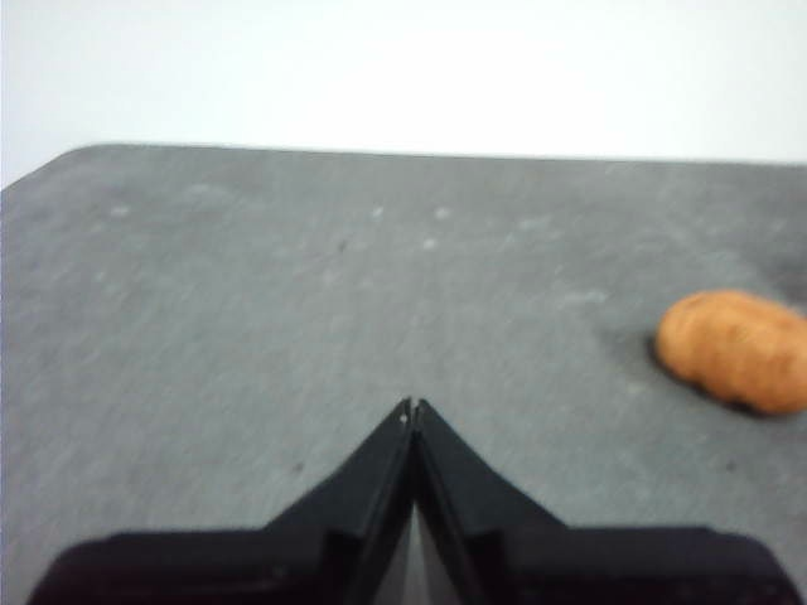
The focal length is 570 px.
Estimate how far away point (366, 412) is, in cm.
31.2
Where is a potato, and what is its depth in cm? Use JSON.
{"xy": [733, 343], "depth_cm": 31.3}
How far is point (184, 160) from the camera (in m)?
0.671
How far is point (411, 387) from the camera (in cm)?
33.2
